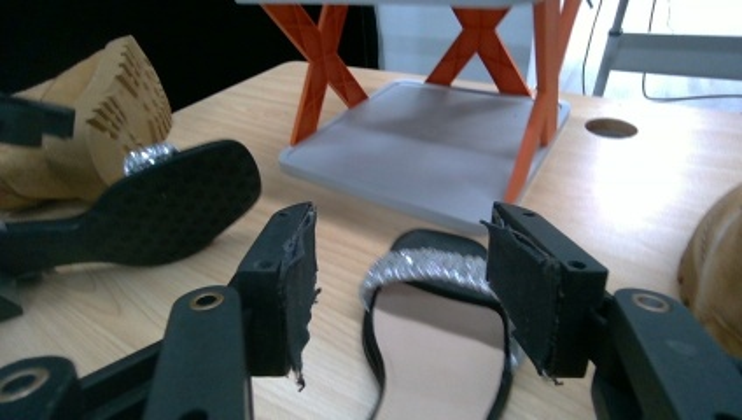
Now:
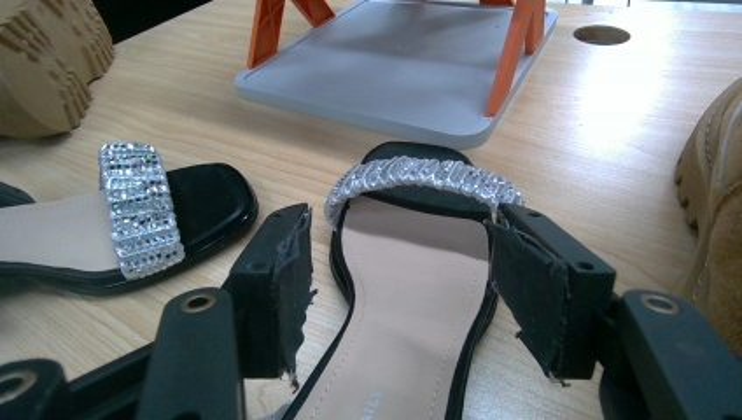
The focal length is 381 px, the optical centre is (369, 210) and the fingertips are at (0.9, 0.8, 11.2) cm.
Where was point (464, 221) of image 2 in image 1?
[483, 309]
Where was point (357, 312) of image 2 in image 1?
[389, 393]
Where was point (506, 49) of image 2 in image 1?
[525, 140]
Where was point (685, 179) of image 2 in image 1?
[685, 279]
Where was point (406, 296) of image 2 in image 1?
[431, 379]
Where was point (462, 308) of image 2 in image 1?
[479, 395]
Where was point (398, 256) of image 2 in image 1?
[423, 340]
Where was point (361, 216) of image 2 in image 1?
[391, 298]
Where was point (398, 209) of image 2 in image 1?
[424, 293]
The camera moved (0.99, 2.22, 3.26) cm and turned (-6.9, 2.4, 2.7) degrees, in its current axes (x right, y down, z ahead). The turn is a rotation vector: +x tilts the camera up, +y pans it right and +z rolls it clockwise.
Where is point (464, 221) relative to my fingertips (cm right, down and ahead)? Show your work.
Same point in image 1: (483, 309)
Lens distortion: small
Corrected for the turn = (483, 309) rotated by (6.9, -2.4, -2.7) degrees = (467, 256)
Shift in y = 256 - 221 = 35 px
Pixels from centre = 256 - 210 = 46 px
Depth = (focal length * move down - pixels from centre * move ahead) / shift = (381 * 2.22 - 46 * 3.26) / 35 = (845.82 - 149.96) / 35 = 695.86 / 35 = 19.9 cm
Right of the camera = (x - centre x) * depth / focal length = (464 - 369) * 19.9 / 381 = 5.0 cm
Down from the camera = (y - centre y) * depth / focal length = (221 - 210) * 19.9 / 381 = 0.6 cm
Offset = (right, down, depth) - fingertips = (5.0, 0.6, 19.9) - (0.9, 0.8, 11.2) = (4.1, -0.2, 8.7) cm
If I closed now, would that point be between the fingertips? no
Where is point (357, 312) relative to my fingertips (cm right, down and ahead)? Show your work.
Same point in image 1: (389, 393)
Lens distortion: small
Corrected for the turn = (389, 393) rotated by (6.9, -2.4, -2.7) degrees = (380, 338)
Shift in y = 338 - 312 = 26 px
Pixels from centre = 338 - 210 = 128 px
Depth = (focal length * move down - pixels from centre * move ahead) / shift = (381 * 2.22 - 128 * 3.26) / 26 = (845.82 - 417.28) / 26 = 428.54 / 26 = 16.5 cm
Right of the camera = (x - centre x) * depth / focal length = (357 - 369) * 16.5 / 381 = -0.5 cm
Down from the camera = (y - centre y) * depth / focal length = (312 - 210) * 16.5 / 381 = 4.4 cm
Offset = (right, down, depth) - fingertips = (-0.5, 4.4, 16.5) - (0.9, 0.8, 11.2) = (-1.4, 3.6, 5.3) cm
If I closed now, would that point be between the fingertips? no
